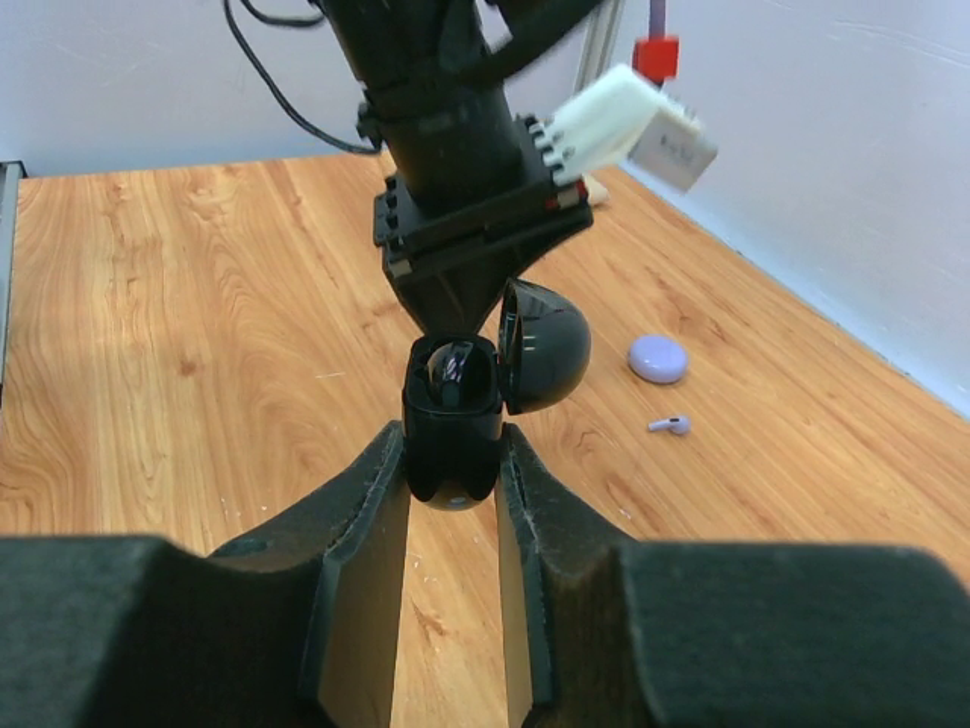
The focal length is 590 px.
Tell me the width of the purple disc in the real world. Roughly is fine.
2 inches
